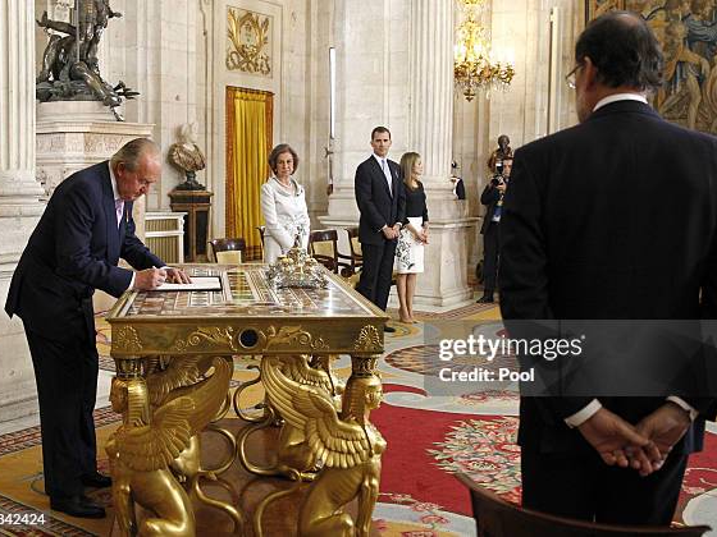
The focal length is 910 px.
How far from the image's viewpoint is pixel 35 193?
222 inches

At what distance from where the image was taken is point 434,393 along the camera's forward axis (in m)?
6.33

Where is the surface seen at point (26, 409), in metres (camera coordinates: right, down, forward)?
(-1.98, 0.84, 5.43)

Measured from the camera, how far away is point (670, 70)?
13088 millimetres

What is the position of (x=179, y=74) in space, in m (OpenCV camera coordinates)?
(-2.81, -3.05, 14.35)

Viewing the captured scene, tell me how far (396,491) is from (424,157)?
6494mm

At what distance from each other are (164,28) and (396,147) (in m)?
5.41

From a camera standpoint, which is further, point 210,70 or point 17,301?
point 210,70

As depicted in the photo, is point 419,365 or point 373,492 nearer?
point 373,492

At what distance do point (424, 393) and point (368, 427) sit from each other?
2947 millimetres

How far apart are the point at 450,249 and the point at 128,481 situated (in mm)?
7382

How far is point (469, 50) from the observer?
13.6 meters

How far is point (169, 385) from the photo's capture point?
3960 millimetres

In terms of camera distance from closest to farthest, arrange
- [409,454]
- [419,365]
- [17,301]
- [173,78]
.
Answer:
[17,301]
[409,454]
[419,365]
[173,78]

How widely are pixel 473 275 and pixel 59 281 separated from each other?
10249 mm

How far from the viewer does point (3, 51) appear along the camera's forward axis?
5.51 m

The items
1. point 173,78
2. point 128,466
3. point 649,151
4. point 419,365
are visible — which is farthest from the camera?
point 173,78

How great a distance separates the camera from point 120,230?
163 inches

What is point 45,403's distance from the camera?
13.2 ft

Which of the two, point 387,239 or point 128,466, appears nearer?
point 128,466

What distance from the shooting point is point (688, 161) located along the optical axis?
7.02 feet

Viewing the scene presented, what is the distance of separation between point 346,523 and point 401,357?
4048 mm

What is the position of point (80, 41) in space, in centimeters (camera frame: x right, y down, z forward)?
(-306, -249, 1000)
